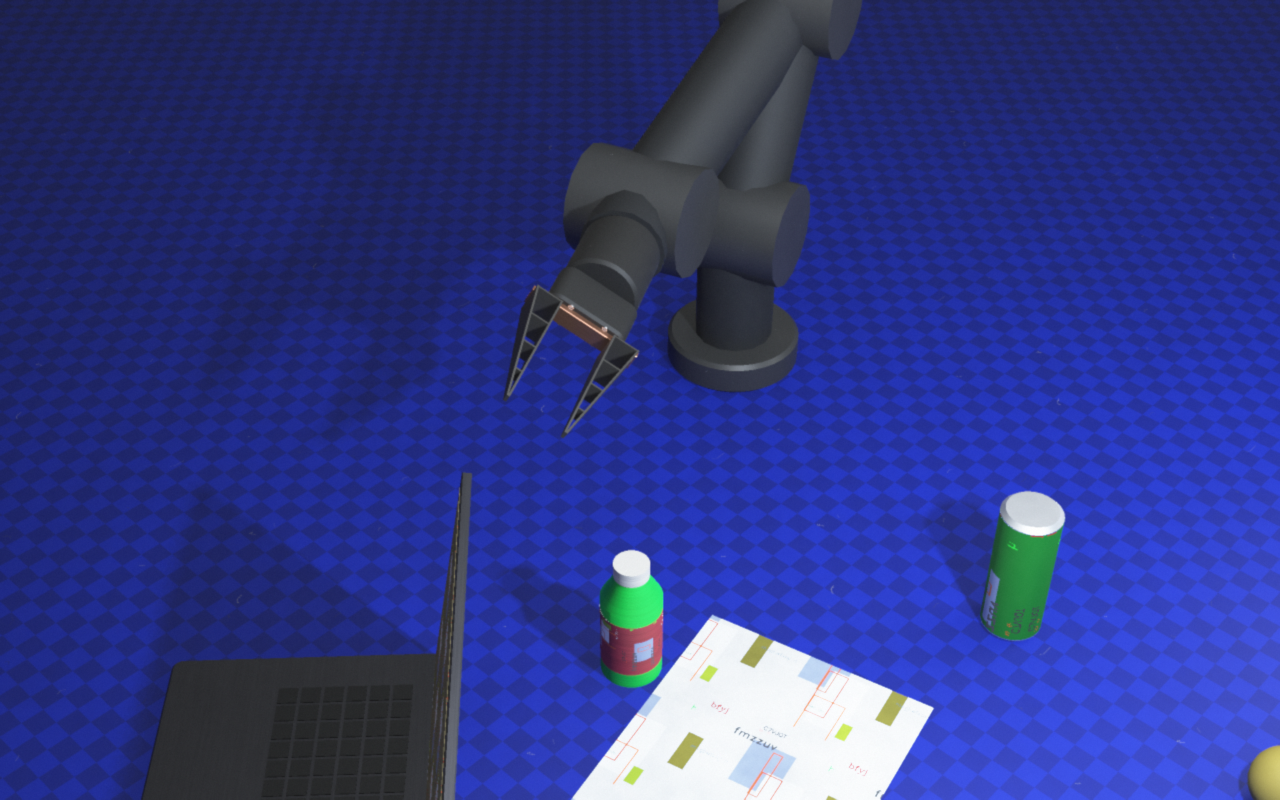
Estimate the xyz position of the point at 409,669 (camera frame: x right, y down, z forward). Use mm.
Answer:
(-195, 228, 1390)

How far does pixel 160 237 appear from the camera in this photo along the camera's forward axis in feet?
6.337

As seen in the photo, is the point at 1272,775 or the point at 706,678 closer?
the point at 1272,775

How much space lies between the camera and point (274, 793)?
128.7 cm

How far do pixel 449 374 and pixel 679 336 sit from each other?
0.803 ft

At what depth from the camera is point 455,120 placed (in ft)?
7.068

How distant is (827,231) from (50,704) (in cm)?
102.3

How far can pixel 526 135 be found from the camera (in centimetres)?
212.5

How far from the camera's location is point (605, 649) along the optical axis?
54.27 inches

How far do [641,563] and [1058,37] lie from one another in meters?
1.347

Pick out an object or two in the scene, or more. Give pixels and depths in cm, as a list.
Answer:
- can [1021, 565]: 137.5 cm

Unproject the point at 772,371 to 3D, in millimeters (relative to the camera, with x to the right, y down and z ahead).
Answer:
(137, -29, 1700)

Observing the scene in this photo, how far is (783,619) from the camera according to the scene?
145.4cm

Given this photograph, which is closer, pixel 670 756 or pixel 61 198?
pixel 670 756

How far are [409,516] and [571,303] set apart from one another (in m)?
0.298

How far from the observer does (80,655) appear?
1.416 meters

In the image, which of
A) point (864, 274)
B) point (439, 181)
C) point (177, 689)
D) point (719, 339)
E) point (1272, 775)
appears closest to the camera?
point (1272, 775)

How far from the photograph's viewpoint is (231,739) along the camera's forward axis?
4.364 feet
